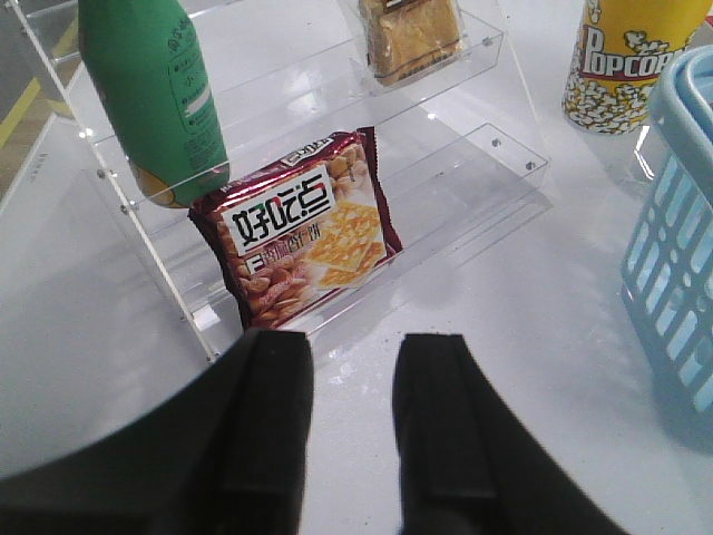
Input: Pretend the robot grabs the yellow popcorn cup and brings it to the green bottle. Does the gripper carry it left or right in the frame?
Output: left
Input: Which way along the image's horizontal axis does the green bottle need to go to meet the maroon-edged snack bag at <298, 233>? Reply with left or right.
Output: right
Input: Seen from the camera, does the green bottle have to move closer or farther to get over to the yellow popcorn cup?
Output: farther
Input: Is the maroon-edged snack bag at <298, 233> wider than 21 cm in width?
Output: no
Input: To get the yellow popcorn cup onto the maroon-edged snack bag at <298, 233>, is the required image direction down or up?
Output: down
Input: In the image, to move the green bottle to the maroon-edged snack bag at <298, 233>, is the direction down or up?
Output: down
